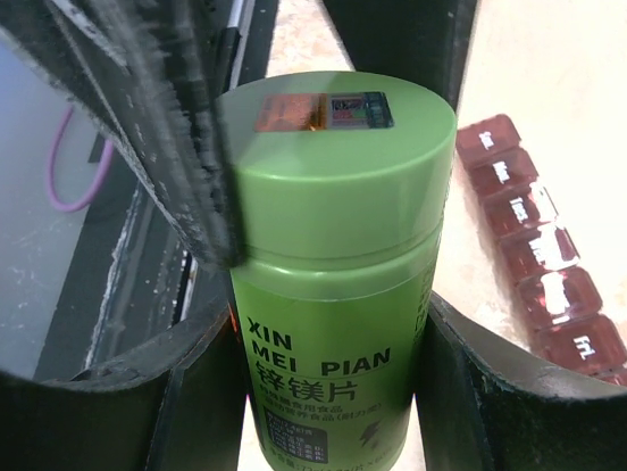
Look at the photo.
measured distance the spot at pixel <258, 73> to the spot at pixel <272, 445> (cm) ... 36.5
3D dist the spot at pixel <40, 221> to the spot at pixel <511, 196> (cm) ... 40.1
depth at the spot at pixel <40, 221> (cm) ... 41.8
